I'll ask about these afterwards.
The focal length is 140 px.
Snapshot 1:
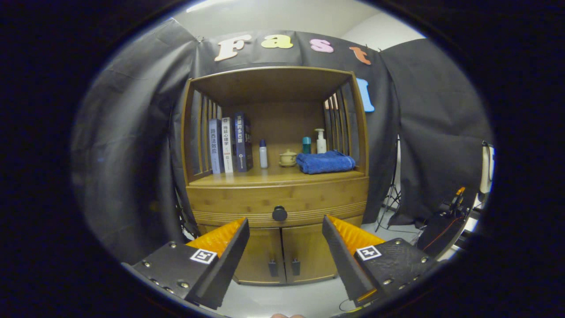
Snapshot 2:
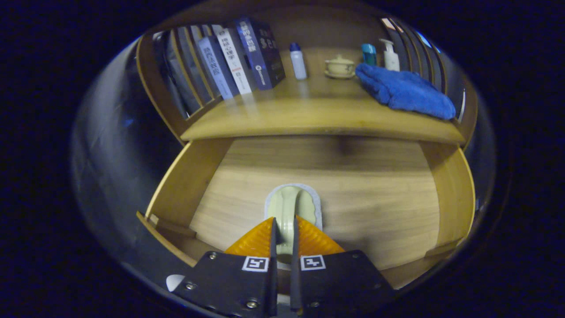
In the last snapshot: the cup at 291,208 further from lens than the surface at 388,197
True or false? false
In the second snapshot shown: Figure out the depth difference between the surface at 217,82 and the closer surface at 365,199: The additional distance from the camera to the surface at 217,82, beyond the surface at 365,199, is 8.0 cm.
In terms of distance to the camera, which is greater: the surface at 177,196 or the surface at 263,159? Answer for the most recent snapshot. Measured from the camera, the farther of the surface at 177,196 and the surface at 263,159 is the surface at 263,159.
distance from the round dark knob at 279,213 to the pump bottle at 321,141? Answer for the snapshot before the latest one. Taking depth into account, the round dark knob at 279,213 and the pump bottle at 321,141 are 44.5 cm apart.
